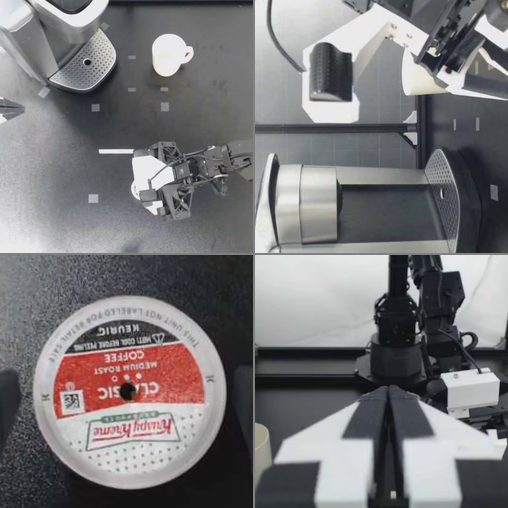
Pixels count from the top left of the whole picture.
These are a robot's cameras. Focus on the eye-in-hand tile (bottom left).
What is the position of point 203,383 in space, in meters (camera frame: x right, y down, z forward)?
(0.020, 0.001, 0.157)

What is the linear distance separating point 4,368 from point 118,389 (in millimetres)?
55

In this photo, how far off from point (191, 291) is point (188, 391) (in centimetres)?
5.1

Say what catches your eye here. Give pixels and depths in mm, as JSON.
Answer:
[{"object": "coffee capsule", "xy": [128, 391], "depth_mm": 159}]

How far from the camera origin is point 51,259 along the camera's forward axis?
0.199 metres

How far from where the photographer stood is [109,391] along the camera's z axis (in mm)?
159

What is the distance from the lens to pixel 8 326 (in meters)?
0.199

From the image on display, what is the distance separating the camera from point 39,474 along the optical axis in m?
0.198

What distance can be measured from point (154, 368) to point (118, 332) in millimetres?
14

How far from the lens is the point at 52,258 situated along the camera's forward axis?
7.82 inches

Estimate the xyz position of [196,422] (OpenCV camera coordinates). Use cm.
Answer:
(1.8, 1.1, 15.6)

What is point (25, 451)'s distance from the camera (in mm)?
199

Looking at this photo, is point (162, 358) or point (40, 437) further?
point (40, 437)

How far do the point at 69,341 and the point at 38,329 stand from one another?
0.143 feet

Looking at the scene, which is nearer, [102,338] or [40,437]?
[102,338]

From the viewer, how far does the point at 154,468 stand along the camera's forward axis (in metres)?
0.156

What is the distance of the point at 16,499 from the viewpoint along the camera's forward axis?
0.650ft
